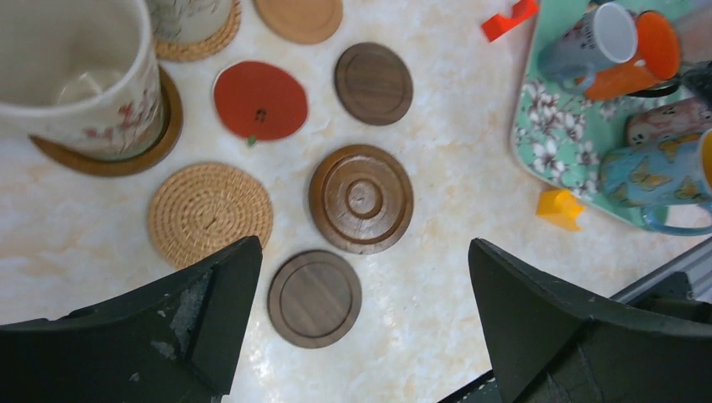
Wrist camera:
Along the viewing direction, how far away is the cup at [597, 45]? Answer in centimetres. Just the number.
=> 39.3
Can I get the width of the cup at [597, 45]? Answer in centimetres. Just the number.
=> 6.0
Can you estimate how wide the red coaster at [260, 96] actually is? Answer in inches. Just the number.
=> 3.3
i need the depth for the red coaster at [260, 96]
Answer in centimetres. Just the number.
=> 33.9
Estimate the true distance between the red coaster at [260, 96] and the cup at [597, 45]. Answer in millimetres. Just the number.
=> 364
